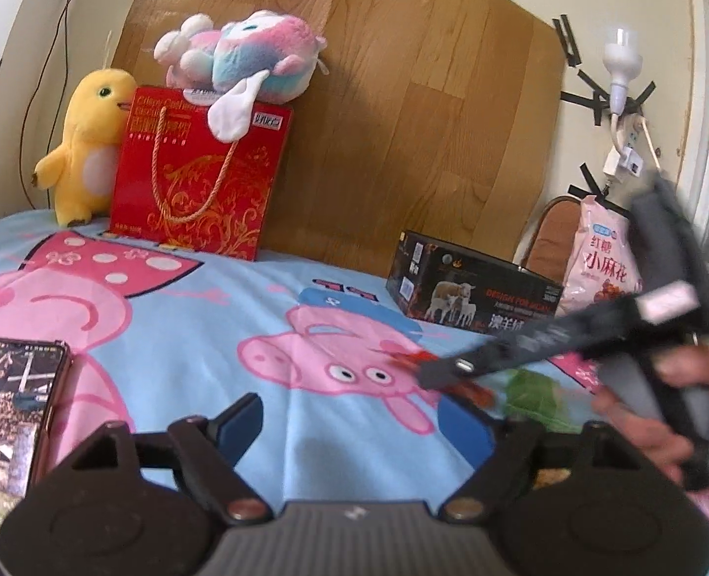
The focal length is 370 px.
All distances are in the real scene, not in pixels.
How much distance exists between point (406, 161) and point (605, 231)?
0.346 metres

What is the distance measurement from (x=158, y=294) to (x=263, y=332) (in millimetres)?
97

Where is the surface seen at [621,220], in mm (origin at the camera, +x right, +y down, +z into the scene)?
(456, -124, 502)

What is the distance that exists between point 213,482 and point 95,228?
17.65 inches

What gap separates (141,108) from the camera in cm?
34.4

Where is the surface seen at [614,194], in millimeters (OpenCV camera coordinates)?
(505, -192, 569)

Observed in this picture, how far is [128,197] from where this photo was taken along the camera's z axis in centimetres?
37.5

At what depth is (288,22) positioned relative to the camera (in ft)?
1.148

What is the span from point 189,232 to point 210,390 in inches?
11.06

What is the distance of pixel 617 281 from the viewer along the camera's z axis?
0.501 meters

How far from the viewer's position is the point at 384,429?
7.66 inches

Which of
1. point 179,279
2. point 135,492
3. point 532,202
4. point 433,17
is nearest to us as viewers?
point 135,492

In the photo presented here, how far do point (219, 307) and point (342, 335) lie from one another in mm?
103

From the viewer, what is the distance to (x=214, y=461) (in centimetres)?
7.1

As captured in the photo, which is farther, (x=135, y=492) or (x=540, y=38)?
(x=540, y=38)

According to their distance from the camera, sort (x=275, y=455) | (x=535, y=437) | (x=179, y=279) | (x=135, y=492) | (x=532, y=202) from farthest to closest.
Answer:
(x=532, y=202) > (x=179, y=279) > (x=275, y=455) > (x=535, y=437) > (x=135, y=492)

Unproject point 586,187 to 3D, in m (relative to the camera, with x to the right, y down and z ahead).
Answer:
(0.425, -0.192, 0.562)

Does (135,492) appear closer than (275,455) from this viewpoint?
Yes

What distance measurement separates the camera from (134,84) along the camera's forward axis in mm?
352

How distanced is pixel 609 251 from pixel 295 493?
0.590m

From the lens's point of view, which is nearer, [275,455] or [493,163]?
[275,455]

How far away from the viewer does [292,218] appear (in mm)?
531

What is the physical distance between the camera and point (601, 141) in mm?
534
